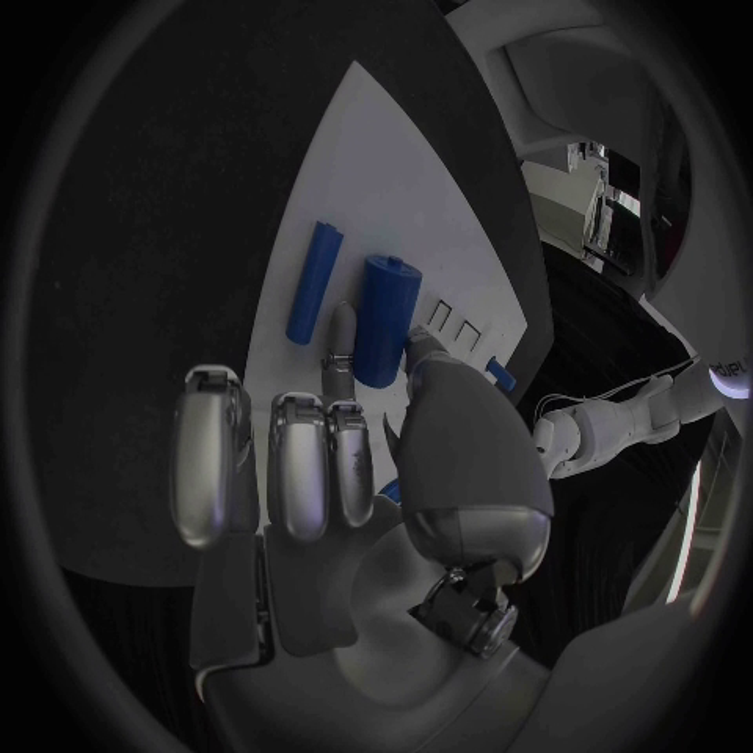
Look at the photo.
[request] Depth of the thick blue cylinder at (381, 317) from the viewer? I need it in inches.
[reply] ~4.5 in.
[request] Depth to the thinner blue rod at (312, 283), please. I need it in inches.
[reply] ~3.9 in.
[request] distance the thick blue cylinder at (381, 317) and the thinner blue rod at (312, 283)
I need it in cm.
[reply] ~3.9 cm.
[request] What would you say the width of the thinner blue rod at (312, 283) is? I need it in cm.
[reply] ~1.4 cm.
